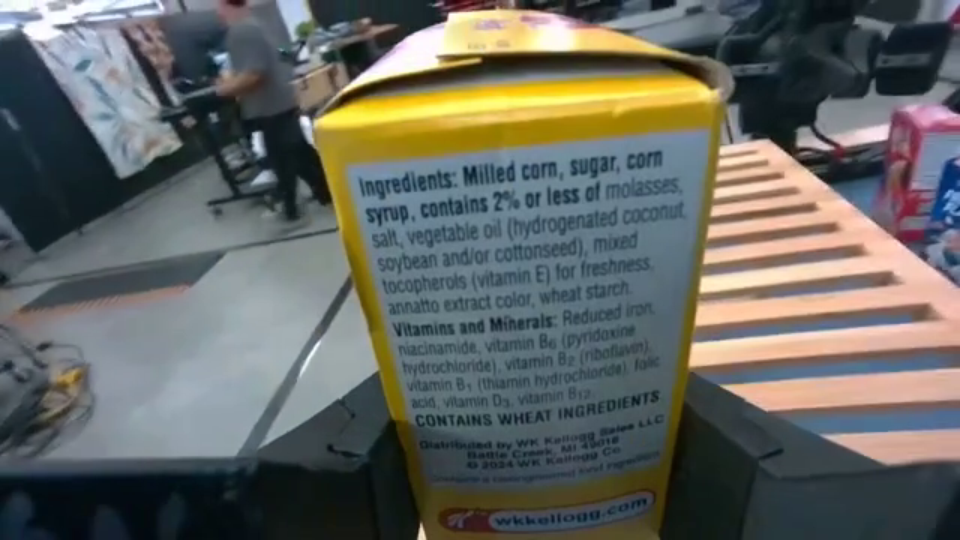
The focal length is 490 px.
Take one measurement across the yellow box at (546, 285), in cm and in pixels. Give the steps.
Actual size ≈ 4.4 cm
Edge pixels: (348, 255), (693, 308)
Size in the image = √((693 − 348)² + (308 − 255)²) = 349 px
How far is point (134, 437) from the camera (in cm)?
189.9
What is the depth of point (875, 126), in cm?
69.5
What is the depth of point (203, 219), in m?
4.089
